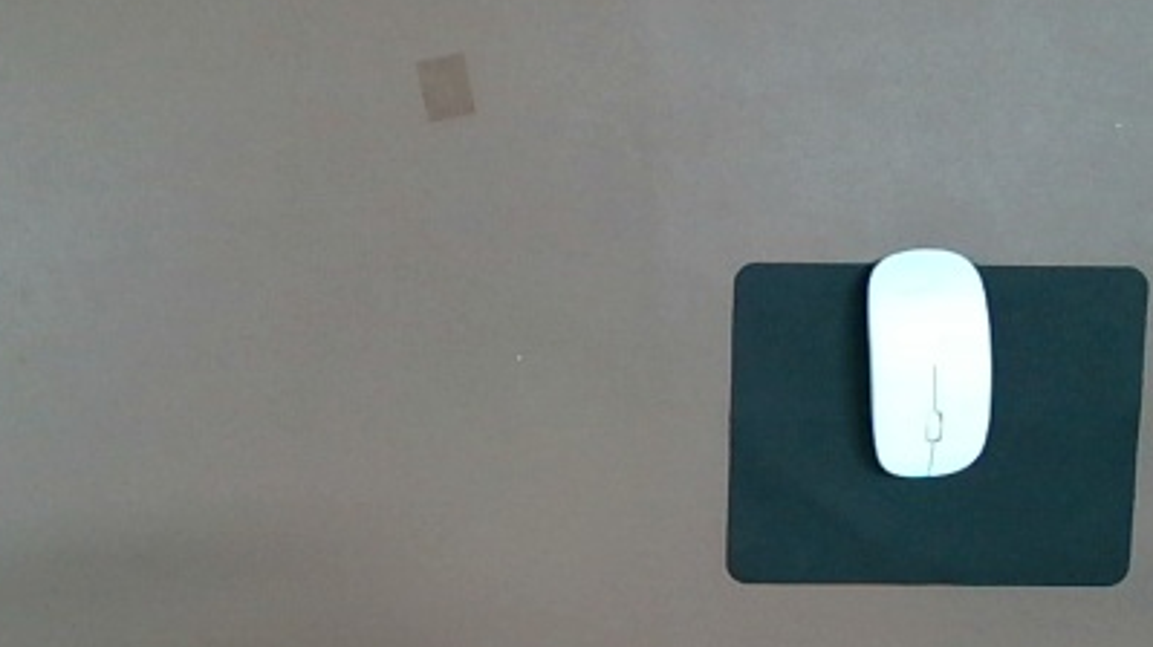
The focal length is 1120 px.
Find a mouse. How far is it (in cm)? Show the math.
Location: (926, 298)
Endpoints: (929, 249), (929, 475)
Size in the image = 475 - 249 = 226 px
True size ≈ 11.0 cm
Depth = focal length * true size / size in the image = 1120 * 11.0 / 226 = 54.5 cm
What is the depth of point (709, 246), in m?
0.56
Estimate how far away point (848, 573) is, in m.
0.57
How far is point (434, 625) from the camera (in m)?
0.58
